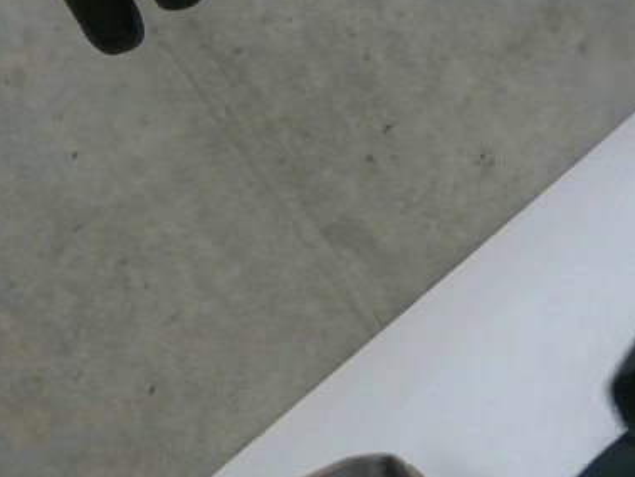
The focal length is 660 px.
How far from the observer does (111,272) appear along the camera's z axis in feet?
2.07

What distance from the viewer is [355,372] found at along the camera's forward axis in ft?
2.10

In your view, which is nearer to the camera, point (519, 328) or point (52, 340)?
point (519, 328)

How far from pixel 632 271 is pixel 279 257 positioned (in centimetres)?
34.4

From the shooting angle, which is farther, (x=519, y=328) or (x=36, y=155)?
(x=36, y=155)

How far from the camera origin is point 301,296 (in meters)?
0.68

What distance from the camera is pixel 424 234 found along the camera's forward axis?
71.1 centimetres

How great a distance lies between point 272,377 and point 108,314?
0.547ft

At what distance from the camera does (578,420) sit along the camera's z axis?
1.127 ft

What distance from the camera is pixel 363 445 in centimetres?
48.8

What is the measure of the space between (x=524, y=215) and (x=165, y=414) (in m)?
0.42

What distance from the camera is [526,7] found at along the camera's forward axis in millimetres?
751

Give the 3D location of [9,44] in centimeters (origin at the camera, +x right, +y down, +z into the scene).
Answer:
(-27.8, -17.6, 61.1)

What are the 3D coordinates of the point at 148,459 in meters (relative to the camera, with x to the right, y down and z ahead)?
(-0.155, 0.204, 0.636)

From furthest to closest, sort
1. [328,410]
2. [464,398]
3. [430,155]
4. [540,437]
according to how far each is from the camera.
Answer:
[430,155] → [328,410] → [464,398] → [540,437]

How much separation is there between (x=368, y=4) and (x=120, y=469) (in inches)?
20.66

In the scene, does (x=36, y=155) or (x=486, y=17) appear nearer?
(x=36, y=155)

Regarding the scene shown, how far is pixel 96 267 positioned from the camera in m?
0.63

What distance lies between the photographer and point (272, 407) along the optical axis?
2.185ft

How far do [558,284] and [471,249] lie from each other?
0.740ft

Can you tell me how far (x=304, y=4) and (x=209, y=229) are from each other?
25.5 cm

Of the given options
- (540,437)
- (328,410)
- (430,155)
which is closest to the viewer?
(540,437)

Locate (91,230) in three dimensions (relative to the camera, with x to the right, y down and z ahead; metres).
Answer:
(-0.207, -0.008, 0.626)
